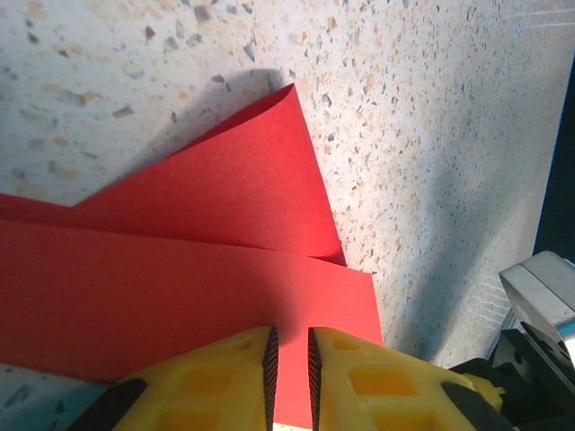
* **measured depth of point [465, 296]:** 26 centimetres
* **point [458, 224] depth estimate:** 21 centimetres
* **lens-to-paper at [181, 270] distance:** 7 centimetres
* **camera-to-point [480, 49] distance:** 18 centimetres
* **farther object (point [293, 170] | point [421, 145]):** point [421, 145]
